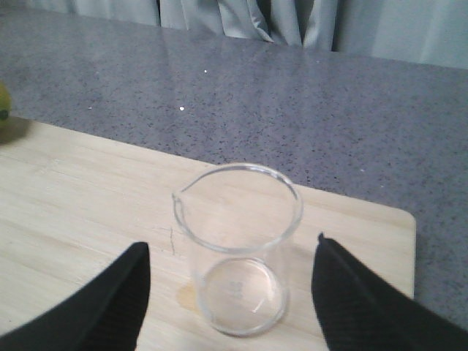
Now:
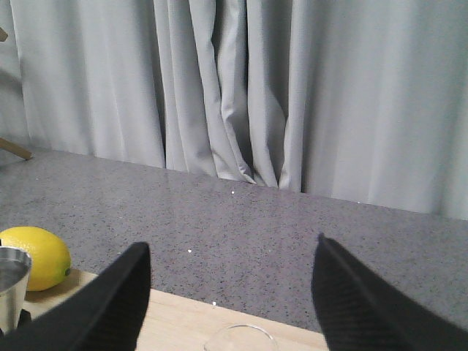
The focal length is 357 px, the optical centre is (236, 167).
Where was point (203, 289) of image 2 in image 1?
[196, 149]
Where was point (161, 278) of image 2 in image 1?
[142, 136]
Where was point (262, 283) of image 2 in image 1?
[276, 144]
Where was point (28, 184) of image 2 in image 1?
out of view
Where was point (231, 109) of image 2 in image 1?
out of view
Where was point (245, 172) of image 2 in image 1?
[260, 26]
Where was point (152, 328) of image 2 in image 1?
[117, 186]
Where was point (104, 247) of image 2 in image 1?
[73, 102]
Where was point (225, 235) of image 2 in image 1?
[230, 94]
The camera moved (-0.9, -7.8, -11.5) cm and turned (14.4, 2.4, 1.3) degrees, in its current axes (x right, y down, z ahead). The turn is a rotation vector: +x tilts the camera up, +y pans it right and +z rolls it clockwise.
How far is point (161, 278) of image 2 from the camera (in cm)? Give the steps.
Match in image 1: (142, 136)
Lens distortion: small
With the camera's turn undone = (142, 136) rotated by (-14.4, -2.4, -1.3) degrees = (125, 229)
Shift in y = 229 - 278 = -49 px
Pixels from centre = 229 - 167 = 62 px
Depth = (focal length * move down - pixels from centre * move ahead) / shift = (357 * (-7.8) - 62 * (-11.5)) / (-49) = (-2784.6 - (-713)) / (-49) = -2071.6 / (-49) = 42.3 cm
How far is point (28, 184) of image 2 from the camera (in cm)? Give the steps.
Match in image 1: out of view, so can't triangulate
Depth ~ 68.0 cm
